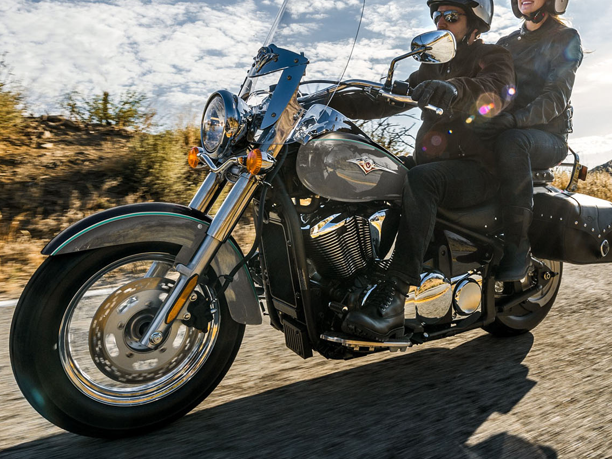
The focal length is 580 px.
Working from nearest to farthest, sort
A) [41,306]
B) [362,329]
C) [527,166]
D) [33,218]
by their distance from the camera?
[41,306] → [362,329] → [527,166] → [33,218]

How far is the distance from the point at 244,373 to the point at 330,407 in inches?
21.3

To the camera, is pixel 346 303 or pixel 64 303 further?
pixel 346 303

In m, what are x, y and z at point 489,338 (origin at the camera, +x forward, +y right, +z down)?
(3.37, 1.08, 0.63)

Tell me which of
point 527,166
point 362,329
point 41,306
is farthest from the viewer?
point 527,166

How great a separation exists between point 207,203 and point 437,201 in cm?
106

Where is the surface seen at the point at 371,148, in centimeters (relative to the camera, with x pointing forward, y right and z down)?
(263, 30, -37)

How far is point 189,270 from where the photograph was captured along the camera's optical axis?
2278 mm

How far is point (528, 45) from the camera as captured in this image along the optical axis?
12.4 ft

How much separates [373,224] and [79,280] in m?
1.23

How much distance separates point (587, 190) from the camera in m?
9.82

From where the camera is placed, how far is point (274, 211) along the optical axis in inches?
101

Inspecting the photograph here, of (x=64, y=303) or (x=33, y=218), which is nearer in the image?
(x=64, y=303)

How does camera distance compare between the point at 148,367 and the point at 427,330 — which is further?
the point at 427,330

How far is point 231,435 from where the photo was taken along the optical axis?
2200 millimetres

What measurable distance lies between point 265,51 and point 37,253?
138 inches

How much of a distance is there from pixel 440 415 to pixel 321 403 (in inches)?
19.2

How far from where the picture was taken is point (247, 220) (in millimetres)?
6721

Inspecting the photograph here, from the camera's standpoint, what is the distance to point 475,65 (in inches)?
121

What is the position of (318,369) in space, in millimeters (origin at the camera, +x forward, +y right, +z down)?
(2885, 73, 662)

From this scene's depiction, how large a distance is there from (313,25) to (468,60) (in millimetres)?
1021

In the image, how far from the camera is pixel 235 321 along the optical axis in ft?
7.93

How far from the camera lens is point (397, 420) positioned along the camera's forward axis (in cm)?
229
